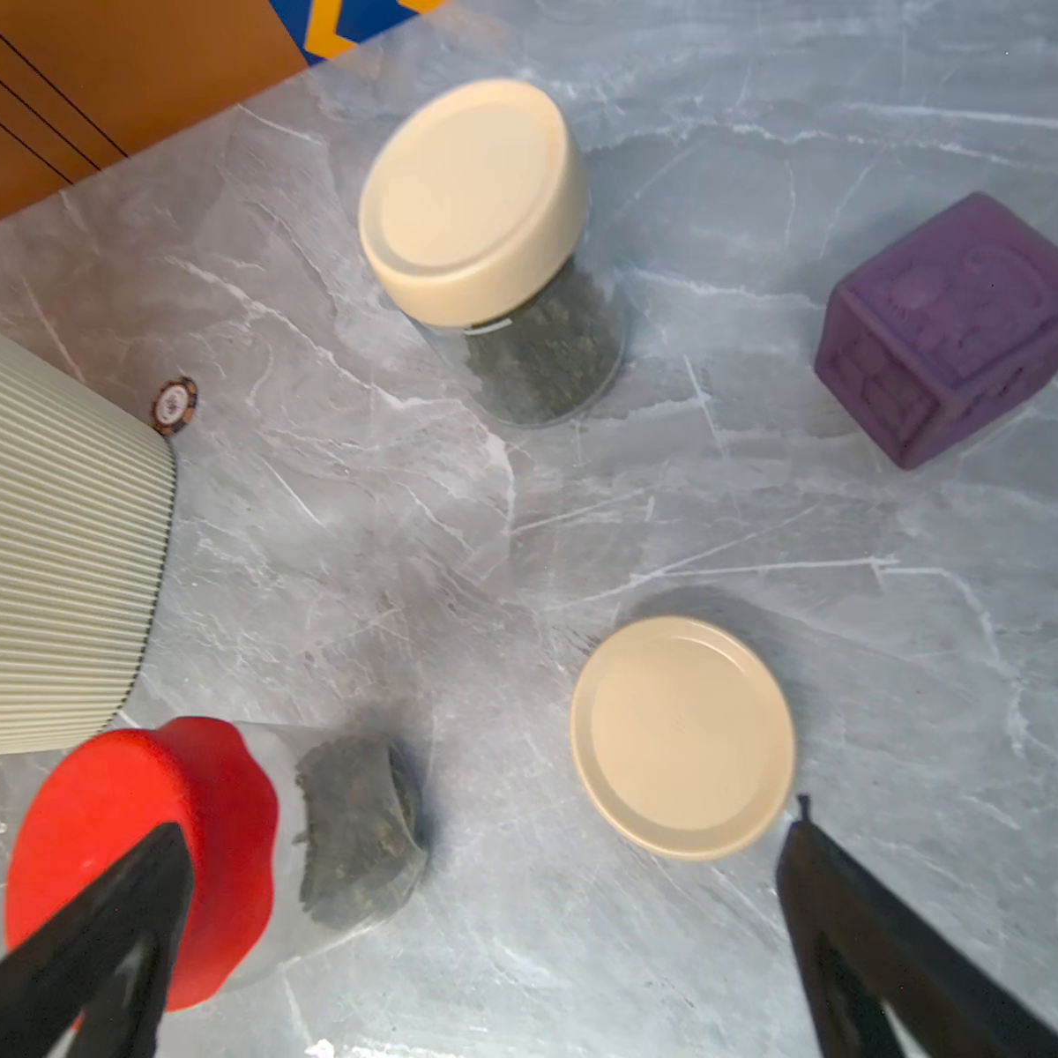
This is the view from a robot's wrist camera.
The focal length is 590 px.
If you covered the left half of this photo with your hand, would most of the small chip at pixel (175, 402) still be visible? no
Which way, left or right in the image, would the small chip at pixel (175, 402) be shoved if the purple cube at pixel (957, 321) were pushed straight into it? left
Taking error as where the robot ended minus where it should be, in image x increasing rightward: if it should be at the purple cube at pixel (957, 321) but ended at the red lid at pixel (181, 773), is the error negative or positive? negative
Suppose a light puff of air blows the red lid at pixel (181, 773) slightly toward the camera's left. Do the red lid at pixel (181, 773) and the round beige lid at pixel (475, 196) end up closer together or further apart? further apart
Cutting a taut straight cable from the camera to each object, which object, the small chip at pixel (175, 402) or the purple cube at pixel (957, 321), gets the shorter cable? the purple cube
